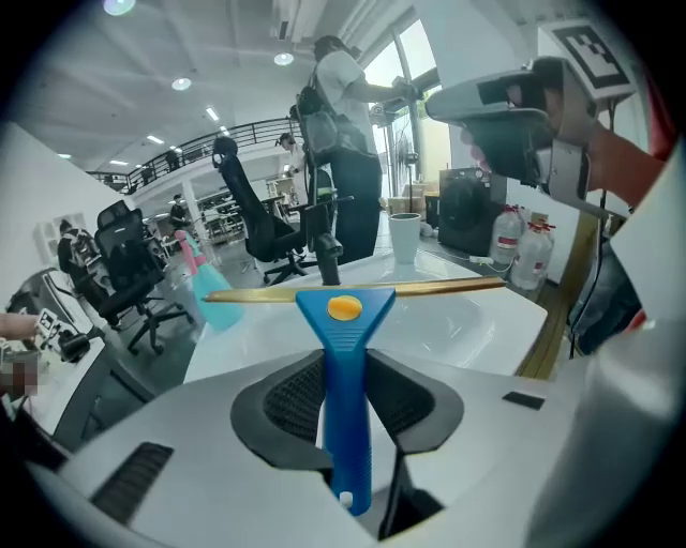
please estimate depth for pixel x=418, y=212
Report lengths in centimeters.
271.4 cm from the camera.
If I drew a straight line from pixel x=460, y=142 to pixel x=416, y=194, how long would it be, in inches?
Roughly 45.2 in.
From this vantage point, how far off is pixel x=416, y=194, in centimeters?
Roughly 265.0 cm from the viewpoint.
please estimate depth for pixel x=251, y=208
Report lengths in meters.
0.909 m, roughly.
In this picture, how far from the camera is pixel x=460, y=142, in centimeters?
164.9 cm or so.
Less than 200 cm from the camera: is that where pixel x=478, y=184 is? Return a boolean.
true
